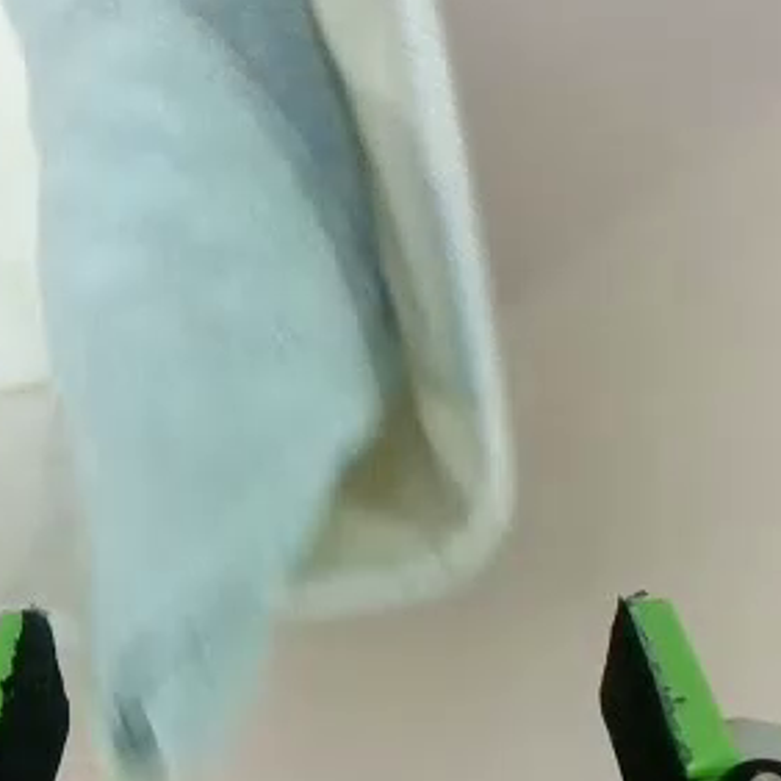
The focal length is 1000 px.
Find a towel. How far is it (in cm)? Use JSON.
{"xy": [222, 361], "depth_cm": 18.9}
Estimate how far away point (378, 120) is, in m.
0.21
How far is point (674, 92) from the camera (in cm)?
31.2
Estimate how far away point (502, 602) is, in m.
0.40
